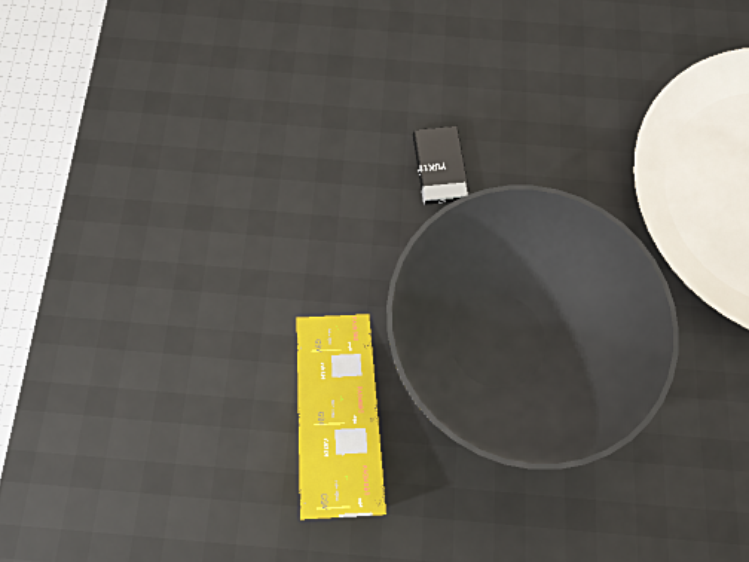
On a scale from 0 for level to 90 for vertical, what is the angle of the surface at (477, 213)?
roughly 73°
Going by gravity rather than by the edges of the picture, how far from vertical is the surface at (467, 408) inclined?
roughly 49°
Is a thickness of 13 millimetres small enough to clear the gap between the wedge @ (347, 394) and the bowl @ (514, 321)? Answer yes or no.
yes
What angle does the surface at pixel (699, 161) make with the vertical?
roughly 90°
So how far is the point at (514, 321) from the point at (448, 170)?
roughly 122 millimetres
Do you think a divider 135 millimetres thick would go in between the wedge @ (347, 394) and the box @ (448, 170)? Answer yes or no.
no
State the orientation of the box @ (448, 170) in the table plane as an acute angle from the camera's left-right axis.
roughly 83°
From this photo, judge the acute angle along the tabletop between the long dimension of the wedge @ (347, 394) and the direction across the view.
roughly 86°
